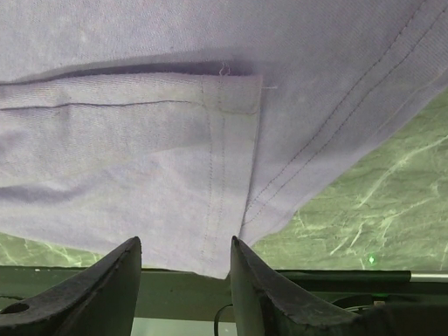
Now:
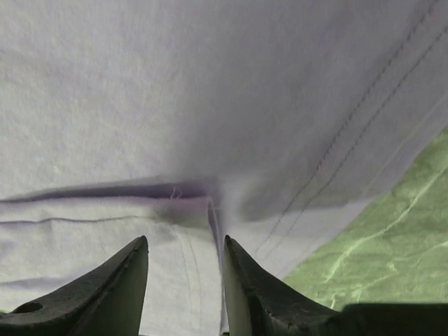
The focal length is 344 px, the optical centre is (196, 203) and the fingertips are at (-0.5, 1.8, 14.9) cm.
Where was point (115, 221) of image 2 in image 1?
[146, 106]
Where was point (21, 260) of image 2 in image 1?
[30, 156]
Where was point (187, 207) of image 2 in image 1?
[235, 87]
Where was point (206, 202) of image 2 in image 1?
[257, 82]
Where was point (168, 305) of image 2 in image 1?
[181, 228]
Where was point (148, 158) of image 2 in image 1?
[198, 21]
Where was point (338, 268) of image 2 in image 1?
[377, 188]
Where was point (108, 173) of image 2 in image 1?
[146, 43]
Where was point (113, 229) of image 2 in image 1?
[141, 118]
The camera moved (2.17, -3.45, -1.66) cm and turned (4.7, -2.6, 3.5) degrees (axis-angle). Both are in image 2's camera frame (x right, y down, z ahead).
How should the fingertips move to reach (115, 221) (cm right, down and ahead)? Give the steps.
Same point in image 1: (146, 106)
Lens distortion: small
Corrected for the turn = (146, 106) rotated by (-4.7, 2.6, -3.5) degrees = (158, 139)
Disparity in y = 139 - 221 = -82 px
Pixels from centre = 139 - 203 = -64 px
Depth = (focal length * move down - pixels from centre * move ahead) / disparity = (344 * (-3.45) - (-64) * (-1.66)) / (-82) = (-1186.8 - 106.24) / (-82) = -1293.04 / (-82) = 15.8 cm
Right of the camera = (x - centre x) * depth / focal length = (115 - 196) * 15.8 / 344 = -3.7 cm
Down from the camera = (y - centre y) * depth / focal length = (221 - 203) * 15.8 / 344 = 0.8 cm
From the fingertips = (right, down, depth) - fingertips = (-3.7, 0.8, 15.8) - (-0.5, 1.8, 14.9) = (-3.2, -1.0, 0.9) cm
Would closing now pinch that exact spot? maybe
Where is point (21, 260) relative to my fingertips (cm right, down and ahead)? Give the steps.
Same point in image 1: (30, 156)
Lens distortion: small
Corrected for the turn = (30, 156) rotated by (-4.7, 2.6, -3.5) degrees = (48, 195)
Disparity in y = 195 - 260 = -65 px
Pixels from centre = 195 - 203 = -8 px
Depth = (focal length * move down - pixels from centre * move ahead) / disparity = (344 * (-3.45) - (-8) * (-1.66)) / (-65) = (-1186.8 - 13.28) / (-65) = -1200.08 / (-65) = 18.5 cm
Right of the camera = (x - centre x) * depth / focal length = (21 - 196) * 18.5 / 344 = -9.4 cm
Down from the camera = (y - centre y) * depth / focal length = (260 - 203) * 18.5 / 344 = 3.1 cm
From the fingertips = (right, down, depth) - fingertips = (-9.4, 3.1, 18.5) - (-0.5, 1.8, 14.9) = (-8.9, 1.3, 3.6) cm
Would closing now pinch that exact spot? no
